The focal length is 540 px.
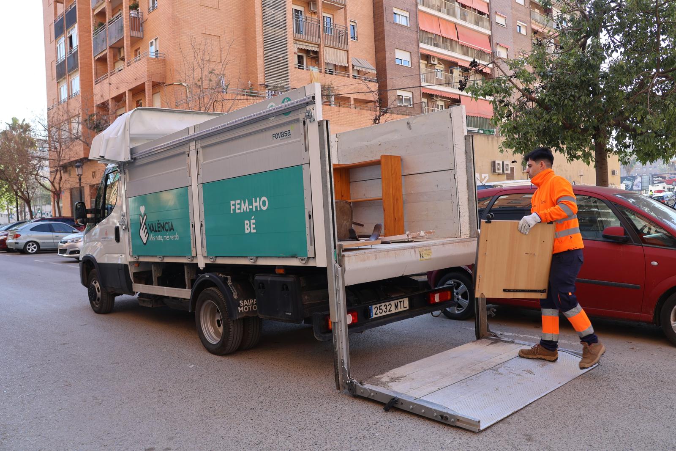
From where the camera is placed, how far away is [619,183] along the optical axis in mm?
40344

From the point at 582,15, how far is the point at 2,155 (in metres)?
34.3

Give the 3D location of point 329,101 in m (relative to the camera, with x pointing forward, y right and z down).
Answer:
(28.11, -0.43, -6.41)

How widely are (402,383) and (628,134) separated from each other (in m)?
9.75

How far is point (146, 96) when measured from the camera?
2577 cm

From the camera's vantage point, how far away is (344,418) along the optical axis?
13.2ft

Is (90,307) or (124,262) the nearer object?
(124,262)

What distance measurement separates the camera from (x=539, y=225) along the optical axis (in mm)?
4832

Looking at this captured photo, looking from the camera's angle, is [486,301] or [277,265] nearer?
[277,265]

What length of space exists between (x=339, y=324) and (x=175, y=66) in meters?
23.7

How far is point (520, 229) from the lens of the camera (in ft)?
15.9

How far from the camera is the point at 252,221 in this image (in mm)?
5312

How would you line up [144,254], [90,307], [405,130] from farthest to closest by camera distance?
[90,307], [144,254], [405,130]

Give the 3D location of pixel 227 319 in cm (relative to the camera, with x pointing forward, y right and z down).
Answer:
(573, -117, 99)

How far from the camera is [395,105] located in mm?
31500

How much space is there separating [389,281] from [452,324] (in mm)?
1804

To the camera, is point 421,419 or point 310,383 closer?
point 421,419

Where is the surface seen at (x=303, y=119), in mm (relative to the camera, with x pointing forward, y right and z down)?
(4660, -299, -911)

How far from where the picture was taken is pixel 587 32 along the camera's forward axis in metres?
11.3

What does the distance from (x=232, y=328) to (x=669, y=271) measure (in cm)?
449

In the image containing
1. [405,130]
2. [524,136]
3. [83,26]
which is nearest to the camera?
[405,130]

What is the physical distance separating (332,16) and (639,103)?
23.7 metres

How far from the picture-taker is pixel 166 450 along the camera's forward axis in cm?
362
